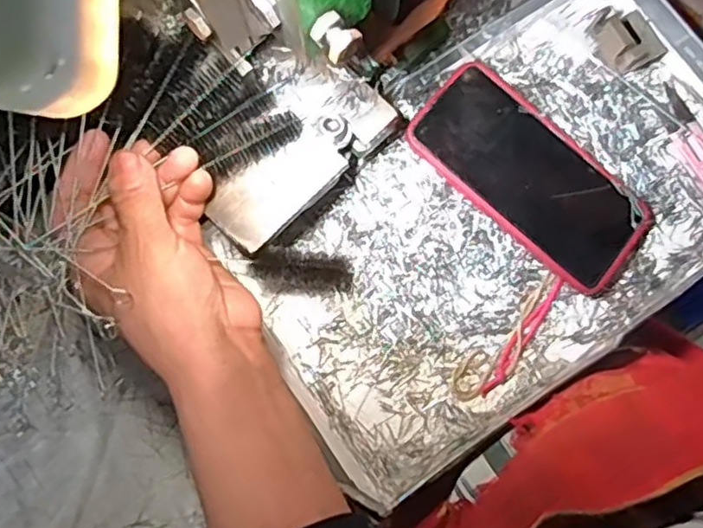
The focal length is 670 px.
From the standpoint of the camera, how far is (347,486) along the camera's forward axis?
389 millimetres

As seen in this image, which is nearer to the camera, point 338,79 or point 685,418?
point 685,418

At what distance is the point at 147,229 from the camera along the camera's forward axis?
1.046 feet

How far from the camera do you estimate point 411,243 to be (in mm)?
426

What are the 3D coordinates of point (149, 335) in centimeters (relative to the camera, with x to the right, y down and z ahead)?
(-9.1, 3.2, 31.0)

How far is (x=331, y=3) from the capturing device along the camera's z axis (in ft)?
0.85

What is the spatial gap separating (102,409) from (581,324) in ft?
1.01

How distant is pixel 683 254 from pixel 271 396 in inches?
11.53

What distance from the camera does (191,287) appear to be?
0.32 meters

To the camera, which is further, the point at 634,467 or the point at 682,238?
the point at 682,238

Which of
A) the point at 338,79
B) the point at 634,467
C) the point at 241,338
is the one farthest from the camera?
the point at 338,79

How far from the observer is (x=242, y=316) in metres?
0.34

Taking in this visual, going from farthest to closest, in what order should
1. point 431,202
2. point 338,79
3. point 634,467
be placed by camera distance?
point 431,202, point 338,79, point 634,467

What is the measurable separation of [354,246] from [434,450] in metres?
0.14

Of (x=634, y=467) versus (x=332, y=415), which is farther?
(x=332, y=415)

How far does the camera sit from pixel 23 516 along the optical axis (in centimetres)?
41.5

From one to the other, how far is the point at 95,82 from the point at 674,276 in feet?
1.35

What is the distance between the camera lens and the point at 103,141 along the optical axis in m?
0.35

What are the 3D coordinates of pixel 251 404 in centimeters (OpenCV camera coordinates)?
(-4.6, 6.5, 31.9)

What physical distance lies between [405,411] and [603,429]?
13.0 centimetres

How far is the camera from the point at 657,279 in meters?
0.43

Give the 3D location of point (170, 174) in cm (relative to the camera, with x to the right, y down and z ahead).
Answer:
(-9.3, -4.7, 35.1)

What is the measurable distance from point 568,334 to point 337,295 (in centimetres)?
15.2
